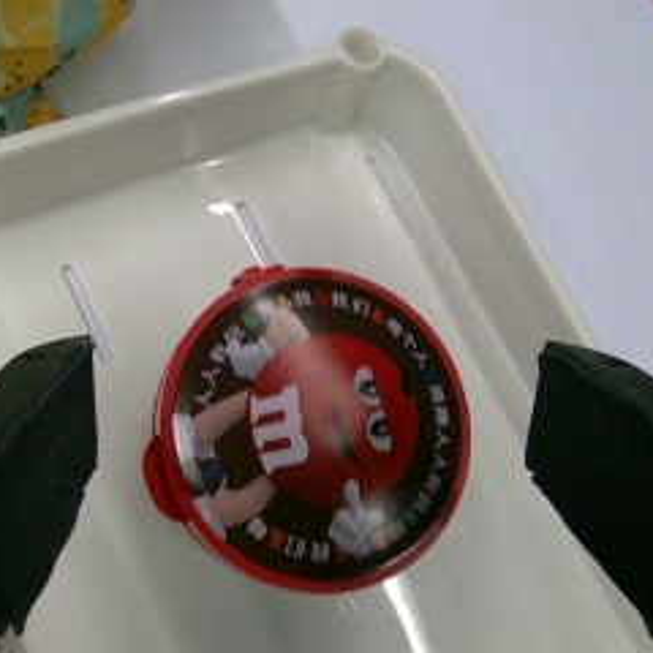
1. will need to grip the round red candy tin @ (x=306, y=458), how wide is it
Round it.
6 cm.
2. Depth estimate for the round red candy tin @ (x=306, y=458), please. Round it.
11 cm.
